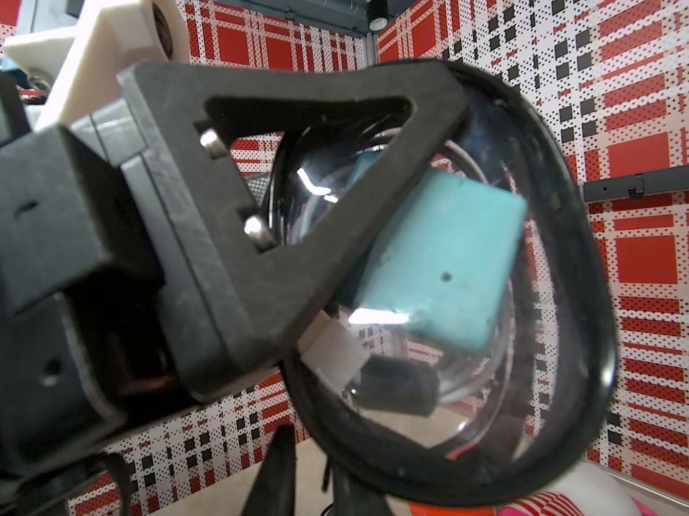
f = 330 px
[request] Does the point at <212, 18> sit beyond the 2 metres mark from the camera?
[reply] no
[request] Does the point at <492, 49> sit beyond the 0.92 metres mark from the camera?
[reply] no
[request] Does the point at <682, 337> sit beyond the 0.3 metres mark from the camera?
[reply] yes
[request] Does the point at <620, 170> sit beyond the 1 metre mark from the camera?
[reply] no
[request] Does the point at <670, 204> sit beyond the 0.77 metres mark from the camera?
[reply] no
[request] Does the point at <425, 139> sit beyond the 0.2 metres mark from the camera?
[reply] no
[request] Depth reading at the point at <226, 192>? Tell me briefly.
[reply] Looks like 0.063 metres.
